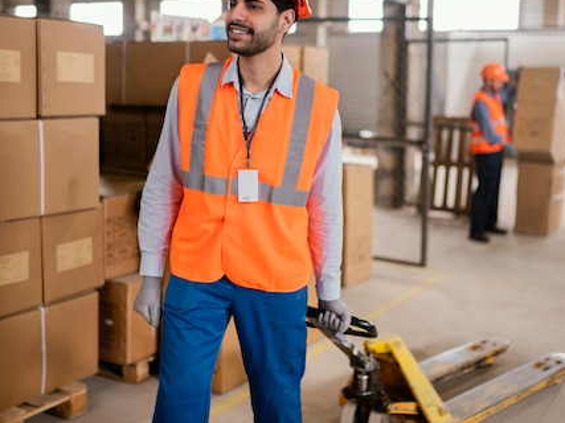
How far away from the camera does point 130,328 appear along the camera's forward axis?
418cm

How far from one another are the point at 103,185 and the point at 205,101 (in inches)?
83.8

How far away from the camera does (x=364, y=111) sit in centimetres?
2047

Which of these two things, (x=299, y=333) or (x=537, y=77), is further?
(x=537, y=77)

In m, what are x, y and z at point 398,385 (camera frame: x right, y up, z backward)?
(0.62, -0.93, -3.95)

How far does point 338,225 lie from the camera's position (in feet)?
8.98

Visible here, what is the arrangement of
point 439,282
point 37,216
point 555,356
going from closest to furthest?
1. point 37,216
2. point 555,356
3. point 439,282

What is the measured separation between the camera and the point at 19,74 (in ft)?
11.3

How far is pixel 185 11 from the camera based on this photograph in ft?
73.3

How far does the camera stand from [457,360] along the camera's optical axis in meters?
4.44

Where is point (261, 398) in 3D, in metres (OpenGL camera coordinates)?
(-0.07, -0.66, -2.64)

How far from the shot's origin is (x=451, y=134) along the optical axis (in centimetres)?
981

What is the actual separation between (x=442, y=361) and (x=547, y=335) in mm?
1318

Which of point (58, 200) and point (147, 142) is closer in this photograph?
point (58, 200)

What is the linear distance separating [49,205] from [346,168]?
3.00m

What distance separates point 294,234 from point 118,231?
191 cm

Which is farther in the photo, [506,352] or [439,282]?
[439,282]

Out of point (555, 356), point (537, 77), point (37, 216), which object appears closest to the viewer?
point (37, 216)

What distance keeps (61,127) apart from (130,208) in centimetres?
77

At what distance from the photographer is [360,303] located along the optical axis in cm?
606

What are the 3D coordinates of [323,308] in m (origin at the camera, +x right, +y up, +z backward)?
(0.15, -0.36, -2.79)

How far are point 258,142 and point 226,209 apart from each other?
251mm

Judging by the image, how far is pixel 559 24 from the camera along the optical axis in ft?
57.2
